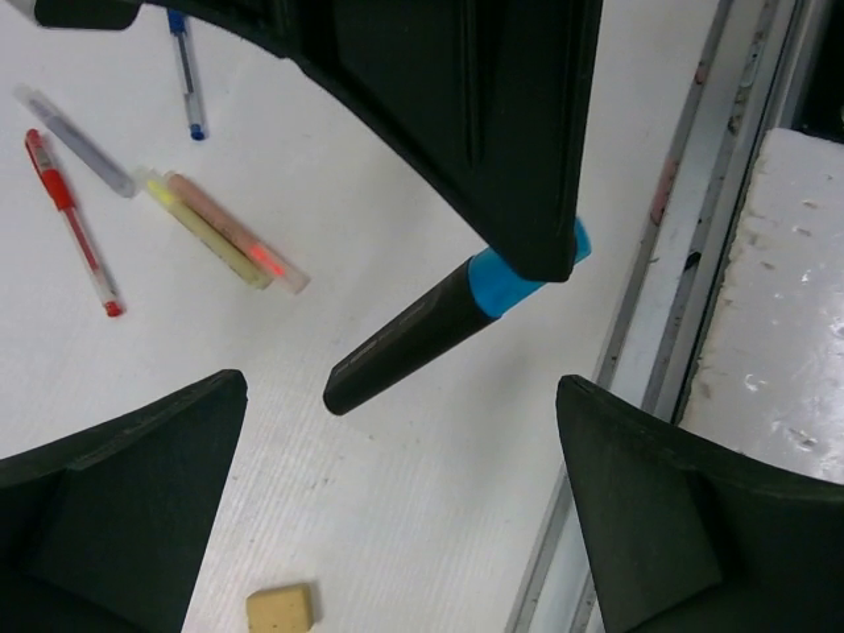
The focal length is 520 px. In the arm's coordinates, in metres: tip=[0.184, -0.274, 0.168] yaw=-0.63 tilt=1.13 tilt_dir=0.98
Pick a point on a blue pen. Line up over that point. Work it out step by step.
Blue pen: pixel (472, 297)
Where the gripper would land: (424, 417)
Offset right in the picture: about 0.022 m
Offset up in the picture: about 0.023 m
Picture right, in the arm's axes = (cos(yaw), sin(yaw)) = (cos(-0.63), sin(-0.63)) = (0.808, -0.589)
Picture up, in the arm's axes = (-sin(yaw), cos(yaw)) = (0.589, 0.808)
Move = offset right * picture right + offset up * picture up = 0.022 * (0.808, -0.589) + 0.023 * (0.589, 0.808) = (0.031, 0.006) m
Target = tip + move = (0.184, -0.274) + (0.031, 0.006) = (0.215, -0.268) m
Length of the move = sqrt(0.031^2 + 0.006^2) = 0.032 m
Lined up before moving (within 0.02 m)? 0.032 >= 0.02, so no
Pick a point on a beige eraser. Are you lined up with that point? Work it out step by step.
Beige eraser: pixel (273, 609)
Where the gripper would land: (424, 417)
Offset right in the picture: about -0.080 m
Offset up in the picture: about -0.103 m
Picture right, in the arm's axes = (cos(yaw), sin(yaw)) = (cos(-0.63), sin(-0.63)) = (0.808, -0.589)
Picture up, in the arm's axes = (-sin(yaw), cos(yaw)) = (0.589, 0.808)
Move = offset right * picture right + offset up * picture up = -0.080 * (0.808, -0.589) + (-0.103) * (0.589, 0.808) = (-0.125, -0.036) m
Target = tip + move = (0.184, -0.274) + (-0.125, -0.036) = (0.059, -0.310) m
Length of the move = sqrt((-0.125)^2 + (-0.036)^2) = 0.130 m
Lined up (within 0.02 m)? 0.130 >= 0.02, so no
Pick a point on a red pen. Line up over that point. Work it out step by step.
Red pen: pixel (48, 172)
Where the gripper would land: (424, 417)
Offset right in the picture: about -0.251 m
Offset up in the picture: about 0.158 m
Picture right, in the arm's axes = (cos(yaw), sin(yaw)) = (cos(-0.63), sin(-0.63)) = (0.808, -0.589)
Picture up, in the arm's axes = (-sin(yaw), cos(yaw)) = (0.589, 0.808)
Move = offset right * picture right + offset up * picture up = -0.251 * (0.808, -0.589) + 0.158 * (0.589, 0.808) = (-0.110, 0.276) m
Target = tip + move = (0.184, -0.274) + (-0.110, 0.276) = (0.074, 0.002) m
Length of the move = sqrt((-0.110)^2 + 0.276^2) = 0.297 m
Lined up before moving (within 0.02 m)? 0.297 >= 0.02, so no
